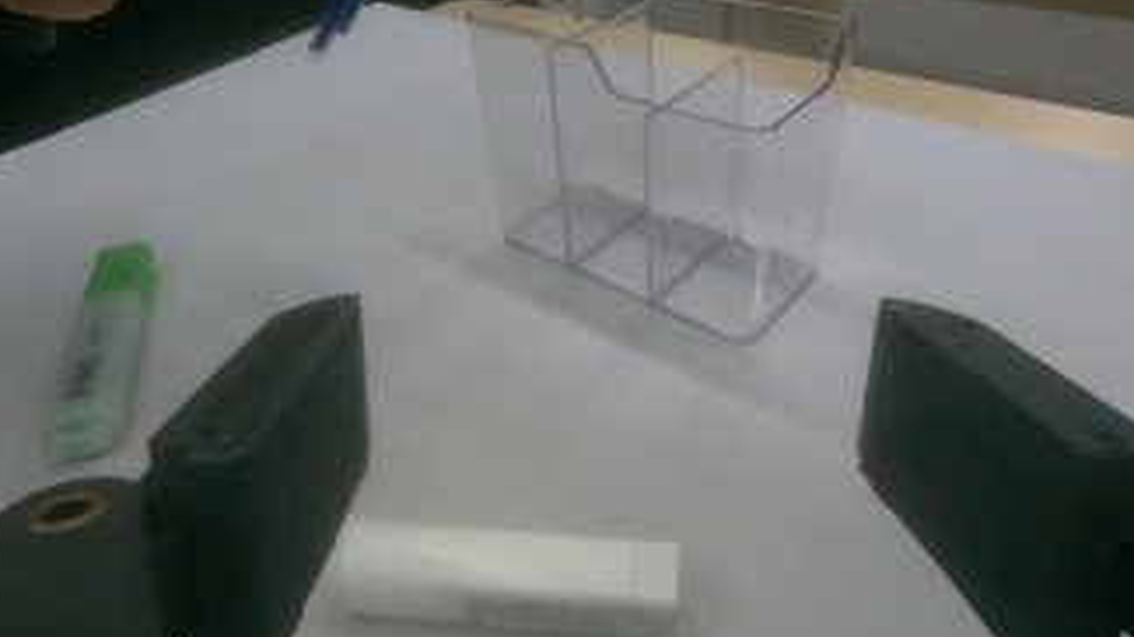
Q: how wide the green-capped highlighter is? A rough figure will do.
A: 29 mm
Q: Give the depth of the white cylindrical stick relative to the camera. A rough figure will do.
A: 188 mm
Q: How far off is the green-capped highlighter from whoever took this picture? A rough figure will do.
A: 285 mm
